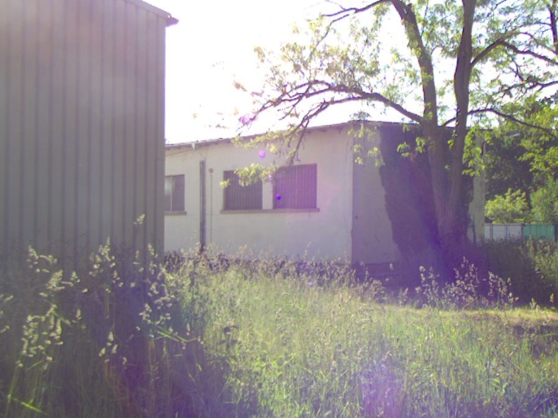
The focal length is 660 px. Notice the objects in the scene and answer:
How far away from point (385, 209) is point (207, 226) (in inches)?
250

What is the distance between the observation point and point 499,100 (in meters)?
18.4

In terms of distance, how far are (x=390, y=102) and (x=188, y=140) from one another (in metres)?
8.28

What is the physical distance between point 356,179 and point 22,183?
1258 centimetres

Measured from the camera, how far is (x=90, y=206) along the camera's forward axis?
851cm

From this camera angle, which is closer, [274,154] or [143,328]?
[143,328]

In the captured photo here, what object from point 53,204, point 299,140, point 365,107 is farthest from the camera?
point 299,140

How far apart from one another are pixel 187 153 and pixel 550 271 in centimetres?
1350

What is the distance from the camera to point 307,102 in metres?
18.3

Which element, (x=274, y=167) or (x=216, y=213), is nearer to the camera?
(x=274, y=167)

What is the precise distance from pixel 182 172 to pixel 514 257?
12652 millimetres

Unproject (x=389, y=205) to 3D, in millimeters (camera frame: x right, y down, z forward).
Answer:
(3484, -113, 20647)

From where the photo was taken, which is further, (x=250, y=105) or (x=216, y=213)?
(x=216, y=213)

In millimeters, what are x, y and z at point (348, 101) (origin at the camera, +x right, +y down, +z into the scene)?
(1599, -2391, 15204)

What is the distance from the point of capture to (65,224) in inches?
324

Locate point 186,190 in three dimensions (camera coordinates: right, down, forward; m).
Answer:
(-3.31, -0.63, 23.77)

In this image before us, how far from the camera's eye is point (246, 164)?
72.1 feet

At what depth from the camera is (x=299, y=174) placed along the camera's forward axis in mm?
20669

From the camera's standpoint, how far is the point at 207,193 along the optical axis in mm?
23091

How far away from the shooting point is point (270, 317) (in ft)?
18.9

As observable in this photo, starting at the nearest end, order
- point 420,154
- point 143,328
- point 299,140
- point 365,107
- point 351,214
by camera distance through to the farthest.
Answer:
point 143,328 < point 365,107 < point 351,214 < point 299,140 < point 420,154

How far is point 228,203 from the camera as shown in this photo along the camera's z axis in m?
22.6

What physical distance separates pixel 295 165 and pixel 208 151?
12.8 feet
